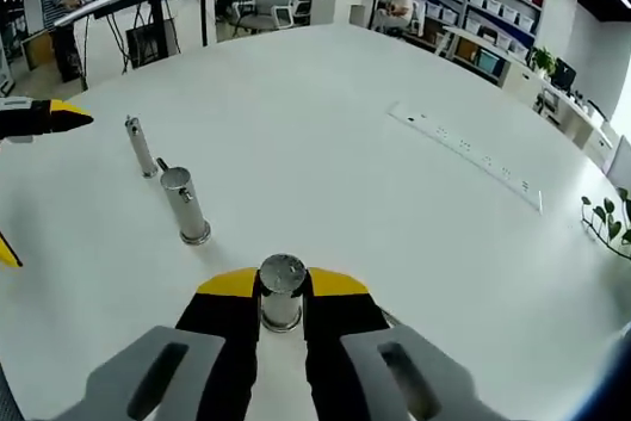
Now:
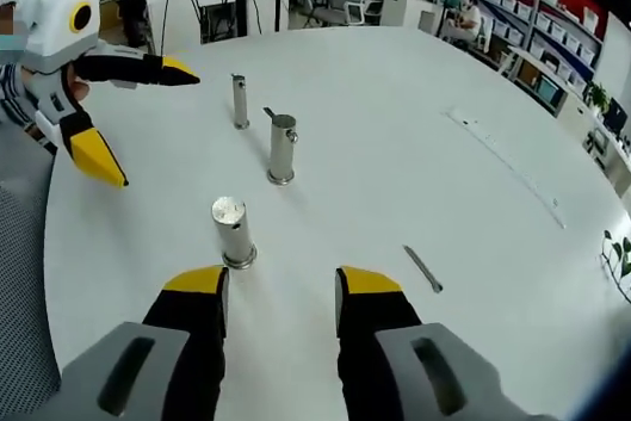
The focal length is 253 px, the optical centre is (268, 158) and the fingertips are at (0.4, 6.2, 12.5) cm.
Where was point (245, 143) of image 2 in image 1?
[155, 195]
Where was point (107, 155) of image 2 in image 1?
out of view
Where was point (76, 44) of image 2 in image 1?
out of view
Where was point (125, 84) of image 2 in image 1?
[21, 138]
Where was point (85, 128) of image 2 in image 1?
out of view
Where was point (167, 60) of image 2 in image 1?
[55, 104]
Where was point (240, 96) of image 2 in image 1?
[137, 141]
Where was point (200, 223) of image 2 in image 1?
[126, 290]
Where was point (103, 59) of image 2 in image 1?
out of view
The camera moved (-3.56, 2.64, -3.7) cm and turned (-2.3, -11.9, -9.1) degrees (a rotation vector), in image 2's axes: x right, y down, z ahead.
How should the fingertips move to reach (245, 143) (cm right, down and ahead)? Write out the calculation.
Same point in image 1: (155, 195)
Lens distortion: too large to triangulate
Estimated depth ≈ 27.6 cm
Right of the camera = (x - centre x) * depth / focal length = (245 - 268) * 27.6 / 253 = -2.5 cm
Down from the camera = (y - centre y) * depth / focal length = (143 - 158) * 27.6 / 253 = -1.6 cm
From the fingertips = (right, down, depth) - fingertips = (-2.5, -1.6, 27.6) - (0.4, 6.2, 12.5) = (-2.9, -7.8, 15.1) cm
Would the fingertips close on that exact spot? no
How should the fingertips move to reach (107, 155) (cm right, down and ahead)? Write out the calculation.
Same point in image 1: out of view, so can't triangulate
Estimated depth ≈ 13.6 cm
Right of the camera ≈ -10.1 cm
Down from the camera ≈ -0.2 cm
From the fingertips = (right, down, depth) - fingertips = (-10.1, -0.2, 13.6) - (0.4, 6.2, 12.5) = (-10.5, -6.4, 1.1) cm
Would the fingertips close on that exact spot? no
